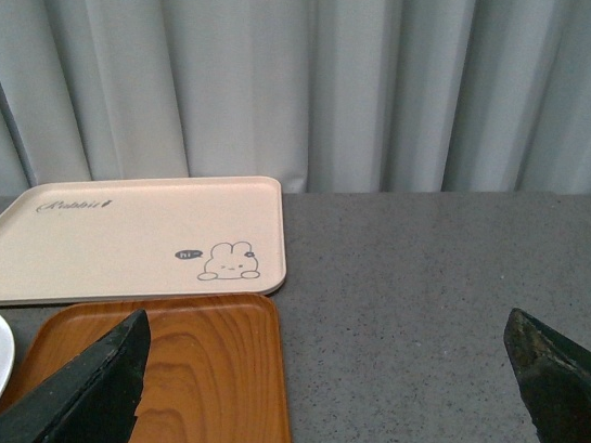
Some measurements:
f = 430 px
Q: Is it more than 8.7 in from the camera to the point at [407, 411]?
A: Yes.
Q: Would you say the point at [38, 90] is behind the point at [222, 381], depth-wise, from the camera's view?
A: Yes.
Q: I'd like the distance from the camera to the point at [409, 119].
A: Approximately 24.9 in.
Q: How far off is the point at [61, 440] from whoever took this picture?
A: Approximately 2.6 in.
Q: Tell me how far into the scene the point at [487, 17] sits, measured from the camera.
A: Approximately 22.3 in.
